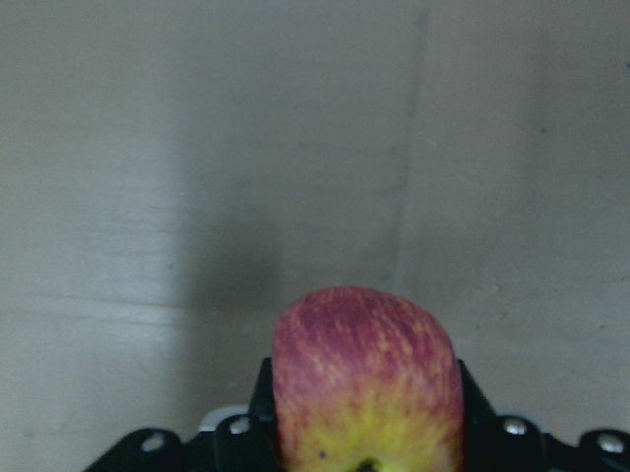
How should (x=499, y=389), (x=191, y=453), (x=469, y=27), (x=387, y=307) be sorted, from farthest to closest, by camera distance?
1. (x=499, y=389)
2. (x=469, y=27)
3. (x=387, y=307)
4. (x=191, y=453)

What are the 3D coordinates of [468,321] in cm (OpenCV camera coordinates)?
(7.7, 4.6, 24.4)

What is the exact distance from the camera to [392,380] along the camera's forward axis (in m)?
0.11

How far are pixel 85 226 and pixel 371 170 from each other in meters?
0.15

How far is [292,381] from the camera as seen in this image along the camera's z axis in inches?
4.56

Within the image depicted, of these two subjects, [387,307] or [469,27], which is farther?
[469,27]

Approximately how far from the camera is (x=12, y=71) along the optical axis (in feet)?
0.76

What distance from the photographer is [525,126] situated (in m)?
0.23

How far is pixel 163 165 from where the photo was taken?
0.778 ft

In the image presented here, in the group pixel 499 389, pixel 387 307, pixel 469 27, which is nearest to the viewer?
pixel 387 307

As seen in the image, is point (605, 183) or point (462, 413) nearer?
point (462, 413)

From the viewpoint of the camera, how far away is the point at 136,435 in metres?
0.10

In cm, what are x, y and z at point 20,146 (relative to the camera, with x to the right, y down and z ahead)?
(-15.7, -4.6, 23.7)

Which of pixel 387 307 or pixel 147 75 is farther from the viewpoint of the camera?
pixel 147 75

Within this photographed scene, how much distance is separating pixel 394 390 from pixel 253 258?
14.5 centimetres

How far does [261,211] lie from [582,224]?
6.53 inches

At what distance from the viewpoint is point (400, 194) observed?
9.29 inches

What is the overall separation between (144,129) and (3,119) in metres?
0.07

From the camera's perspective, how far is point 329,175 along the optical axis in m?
0.24

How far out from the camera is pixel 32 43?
231mm

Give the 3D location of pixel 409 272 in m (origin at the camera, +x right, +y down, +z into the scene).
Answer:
(0.045, 0.020, 0.241)

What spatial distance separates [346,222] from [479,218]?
0.07 metres

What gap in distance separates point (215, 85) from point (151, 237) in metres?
0.09
